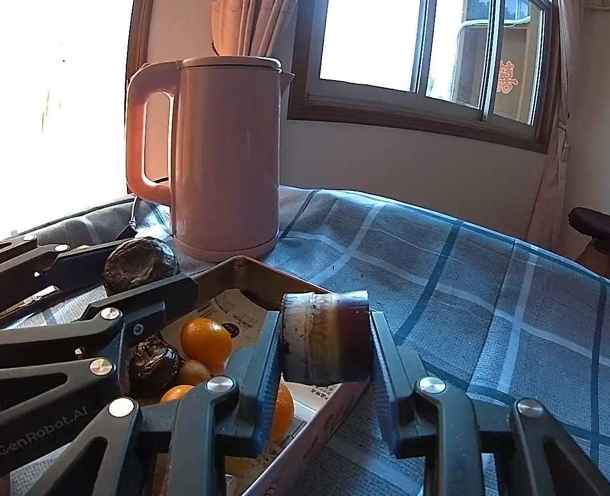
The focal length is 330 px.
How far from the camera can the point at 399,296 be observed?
0.330 metres

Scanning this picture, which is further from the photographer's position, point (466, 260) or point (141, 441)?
point (466, 260)

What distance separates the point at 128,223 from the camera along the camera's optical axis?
378mm

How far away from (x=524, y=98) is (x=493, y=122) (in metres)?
0.490

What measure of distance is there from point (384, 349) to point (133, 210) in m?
0.414

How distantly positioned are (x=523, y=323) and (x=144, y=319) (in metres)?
0.329

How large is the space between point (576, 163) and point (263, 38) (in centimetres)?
224.2

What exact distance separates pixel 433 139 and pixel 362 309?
1458 millimetres

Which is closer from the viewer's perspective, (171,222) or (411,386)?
(411,386)

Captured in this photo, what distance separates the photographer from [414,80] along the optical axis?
4.167 ft

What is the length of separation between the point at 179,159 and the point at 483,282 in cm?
35.9

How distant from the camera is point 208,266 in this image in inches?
14.22

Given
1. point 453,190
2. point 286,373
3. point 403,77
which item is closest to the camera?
point 286,373

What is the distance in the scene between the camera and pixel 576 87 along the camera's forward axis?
1486 mm

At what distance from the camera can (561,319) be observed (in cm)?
26.5

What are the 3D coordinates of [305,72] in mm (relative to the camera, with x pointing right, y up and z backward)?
(-4, 598, -1022)

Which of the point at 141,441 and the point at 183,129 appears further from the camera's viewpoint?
the point at 183,129

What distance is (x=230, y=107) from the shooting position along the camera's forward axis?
314mm

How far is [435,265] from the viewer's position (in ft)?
1.137

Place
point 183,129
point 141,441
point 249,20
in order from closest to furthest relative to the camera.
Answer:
point 141,441
point 183,129
point 249,20

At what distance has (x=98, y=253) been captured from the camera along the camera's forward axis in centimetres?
14.3

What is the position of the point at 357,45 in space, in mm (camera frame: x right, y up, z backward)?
(201, 800, -1125)

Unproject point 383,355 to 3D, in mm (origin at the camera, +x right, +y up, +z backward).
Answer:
(22, -31, -91)
